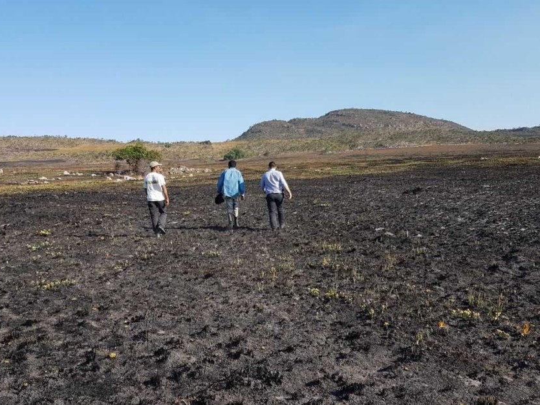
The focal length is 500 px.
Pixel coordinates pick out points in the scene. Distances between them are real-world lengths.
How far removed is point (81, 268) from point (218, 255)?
3197 mm

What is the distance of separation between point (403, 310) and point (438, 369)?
193cm

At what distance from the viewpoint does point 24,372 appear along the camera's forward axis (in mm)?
6128

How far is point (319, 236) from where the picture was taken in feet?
47.5

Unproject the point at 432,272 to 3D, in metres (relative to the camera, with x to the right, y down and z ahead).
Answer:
(3.23, 1.39, 10.04)

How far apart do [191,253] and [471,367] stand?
7837mm

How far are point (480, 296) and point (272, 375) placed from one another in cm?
427

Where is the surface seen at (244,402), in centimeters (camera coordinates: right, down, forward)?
(-27, 216, 539)

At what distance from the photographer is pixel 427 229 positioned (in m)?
14.5

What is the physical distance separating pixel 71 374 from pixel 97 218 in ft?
44.9

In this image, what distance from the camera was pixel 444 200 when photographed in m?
21.1

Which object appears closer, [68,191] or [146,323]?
[146,323]

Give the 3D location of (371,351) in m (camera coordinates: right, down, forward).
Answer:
(1.32, 1.95, 6.58)

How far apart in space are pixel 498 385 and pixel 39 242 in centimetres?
1293

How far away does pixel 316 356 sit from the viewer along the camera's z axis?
648 cm

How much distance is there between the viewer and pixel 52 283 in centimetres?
1007

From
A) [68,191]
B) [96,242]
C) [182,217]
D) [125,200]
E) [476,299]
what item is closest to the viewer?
[476,299]

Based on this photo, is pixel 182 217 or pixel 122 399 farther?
pixel 182 217

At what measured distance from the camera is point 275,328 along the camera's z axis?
7445mm

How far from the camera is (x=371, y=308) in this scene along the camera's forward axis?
26.5 ft

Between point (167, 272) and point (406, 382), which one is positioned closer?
point (406, 382)

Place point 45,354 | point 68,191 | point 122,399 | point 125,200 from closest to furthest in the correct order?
point 122,399, point 45,354, point 125,200, point 68,191

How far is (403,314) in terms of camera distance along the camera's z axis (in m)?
7.77
